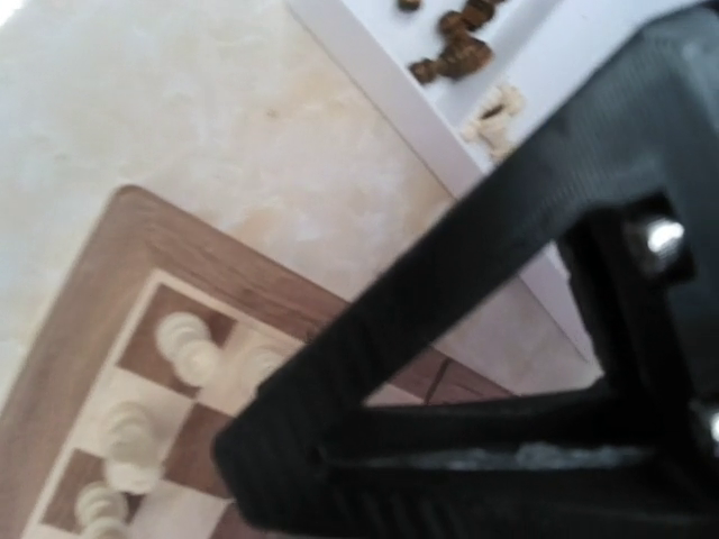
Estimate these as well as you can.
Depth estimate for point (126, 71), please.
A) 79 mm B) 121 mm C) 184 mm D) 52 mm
C)
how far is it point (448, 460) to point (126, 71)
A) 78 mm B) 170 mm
B)
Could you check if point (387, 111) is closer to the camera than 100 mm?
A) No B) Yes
A)
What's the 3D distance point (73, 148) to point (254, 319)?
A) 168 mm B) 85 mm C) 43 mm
B)
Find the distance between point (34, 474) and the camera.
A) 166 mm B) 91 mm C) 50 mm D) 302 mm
A)
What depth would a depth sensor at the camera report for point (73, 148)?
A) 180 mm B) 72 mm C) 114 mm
A)
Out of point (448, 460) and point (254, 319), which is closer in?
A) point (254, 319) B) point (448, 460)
B)
